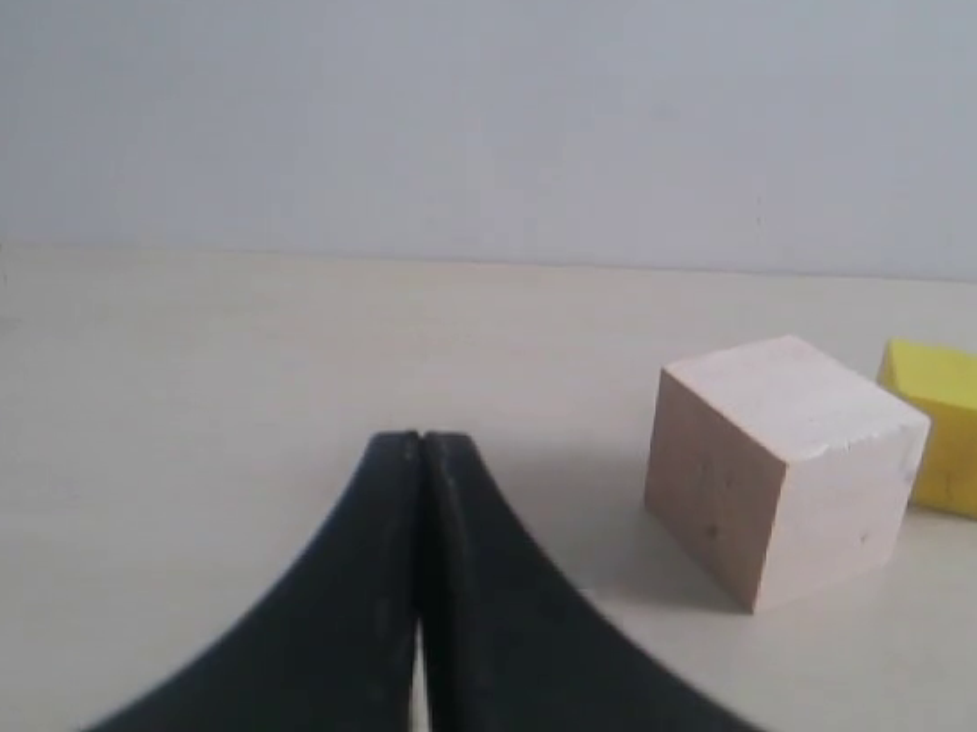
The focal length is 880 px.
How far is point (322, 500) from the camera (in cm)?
44.1
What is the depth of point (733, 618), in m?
0.380
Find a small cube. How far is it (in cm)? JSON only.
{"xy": [949, 382], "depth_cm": 44.4}
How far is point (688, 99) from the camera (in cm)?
64.7
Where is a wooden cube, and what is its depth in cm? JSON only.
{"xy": [783, 456], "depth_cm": 35.3}
